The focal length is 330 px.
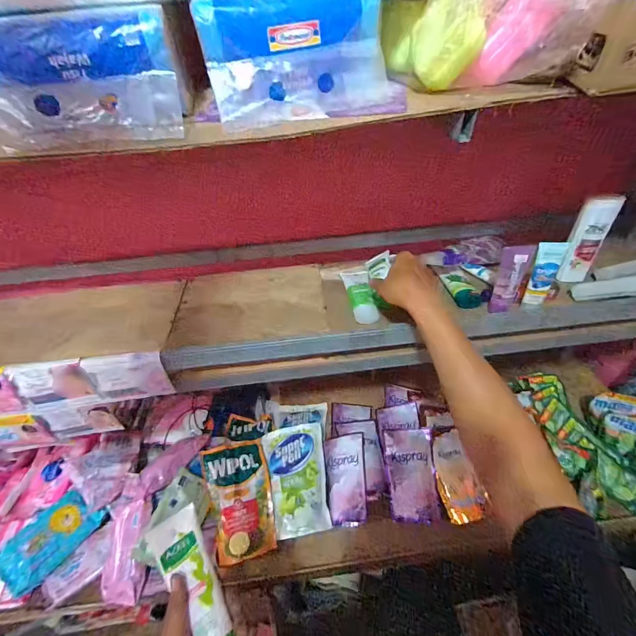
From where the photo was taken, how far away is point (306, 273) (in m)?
0.75

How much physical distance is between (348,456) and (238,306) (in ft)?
1.44

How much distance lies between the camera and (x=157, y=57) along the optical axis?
13.34 inches

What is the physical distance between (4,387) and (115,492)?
1.328 feet

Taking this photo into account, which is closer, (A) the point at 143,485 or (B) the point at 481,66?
(B) the point at 481,66

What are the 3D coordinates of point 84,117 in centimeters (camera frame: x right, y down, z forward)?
(-23.2, -19.9, 32.8)

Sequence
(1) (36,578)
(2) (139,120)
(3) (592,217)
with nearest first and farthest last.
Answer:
(2) (139,120)
(3) (592,217)
(1) (36,578)

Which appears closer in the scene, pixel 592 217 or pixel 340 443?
pixel 592 217

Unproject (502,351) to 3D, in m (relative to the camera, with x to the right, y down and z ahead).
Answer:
(0.355, 0.064, 0.634)

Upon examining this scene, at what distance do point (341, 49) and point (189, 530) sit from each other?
0.58 metres

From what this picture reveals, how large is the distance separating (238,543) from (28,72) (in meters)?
0.79

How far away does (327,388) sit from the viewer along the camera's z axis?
3.347ft

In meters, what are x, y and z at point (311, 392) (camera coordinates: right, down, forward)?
(-0.019, 0.228, 1.010)

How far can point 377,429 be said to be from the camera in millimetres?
869

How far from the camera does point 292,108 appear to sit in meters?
0.37

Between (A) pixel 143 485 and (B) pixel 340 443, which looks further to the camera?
(B) pixel 340 443

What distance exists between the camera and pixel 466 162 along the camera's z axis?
0.73 metres

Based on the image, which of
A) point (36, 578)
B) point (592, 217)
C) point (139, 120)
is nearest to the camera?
point (139, 120)

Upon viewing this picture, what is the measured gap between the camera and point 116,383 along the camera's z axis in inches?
19.71

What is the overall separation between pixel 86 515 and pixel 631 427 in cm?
123.1

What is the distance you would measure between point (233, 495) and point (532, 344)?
0.68 meters

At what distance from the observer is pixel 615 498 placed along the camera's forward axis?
2.344ft

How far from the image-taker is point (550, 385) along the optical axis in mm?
866
